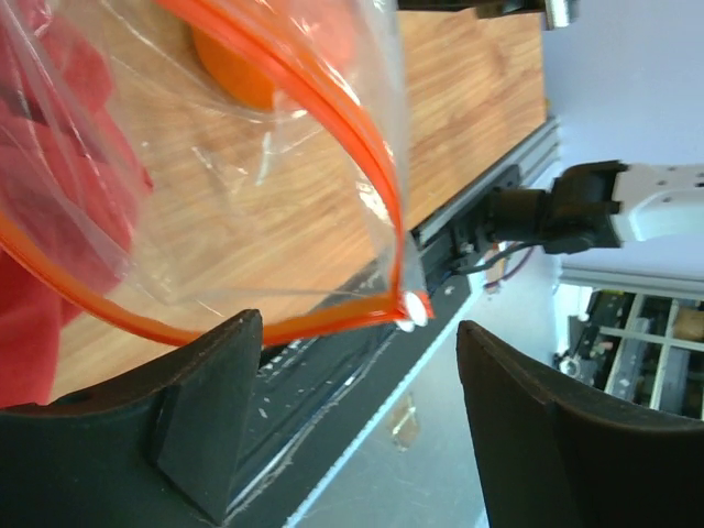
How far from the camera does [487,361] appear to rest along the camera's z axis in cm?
10.5

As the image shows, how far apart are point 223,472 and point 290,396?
203 millimetres

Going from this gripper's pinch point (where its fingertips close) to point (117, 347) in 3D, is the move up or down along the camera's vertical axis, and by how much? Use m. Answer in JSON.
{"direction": "down", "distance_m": 0.020}

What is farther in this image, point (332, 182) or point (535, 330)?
point (535, 330)

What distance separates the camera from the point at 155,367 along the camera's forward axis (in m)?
0.09

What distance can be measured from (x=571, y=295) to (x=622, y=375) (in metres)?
4.06

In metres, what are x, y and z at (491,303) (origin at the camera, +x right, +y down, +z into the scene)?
(0.177, 0.047, 0.575)

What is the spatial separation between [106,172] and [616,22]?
72.1cm

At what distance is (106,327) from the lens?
20.4 cm

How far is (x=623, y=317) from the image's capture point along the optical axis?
489.9 centimetres

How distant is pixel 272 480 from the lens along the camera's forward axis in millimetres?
295

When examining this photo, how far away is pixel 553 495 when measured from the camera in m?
0.07

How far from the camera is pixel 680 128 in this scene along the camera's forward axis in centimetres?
63.5

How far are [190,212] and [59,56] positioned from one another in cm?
8.7

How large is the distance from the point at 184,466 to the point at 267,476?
9.32 inches

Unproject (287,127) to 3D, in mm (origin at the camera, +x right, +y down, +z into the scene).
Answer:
(-46, -91, 277)

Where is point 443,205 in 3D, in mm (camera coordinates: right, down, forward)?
(90, -66, 453)

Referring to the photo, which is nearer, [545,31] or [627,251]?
[545,31]

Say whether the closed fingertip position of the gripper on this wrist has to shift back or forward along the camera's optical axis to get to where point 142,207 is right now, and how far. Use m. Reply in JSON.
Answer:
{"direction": "forward", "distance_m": 0.062}

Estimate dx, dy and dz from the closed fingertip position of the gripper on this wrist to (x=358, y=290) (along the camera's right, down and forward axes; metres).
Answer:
(0.000, 0.000, 0.204)

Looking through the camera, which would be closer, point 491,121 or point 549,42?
point 491,121

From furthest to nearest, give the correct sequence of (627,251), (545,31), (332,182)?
(627,251)
(545,31)
(332,182)

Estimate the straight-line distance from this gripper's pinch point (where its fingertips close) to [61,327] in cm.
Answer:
13.3

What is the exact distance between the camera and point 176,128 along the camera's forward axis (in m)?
0.22

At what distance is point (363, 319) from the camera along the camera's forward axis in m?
0.17

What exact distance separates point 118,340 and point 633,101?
0.76 meters

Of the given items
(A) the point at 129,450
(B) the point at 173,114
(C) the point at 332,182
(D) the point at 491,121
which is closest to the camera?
(A) the point at 129,450
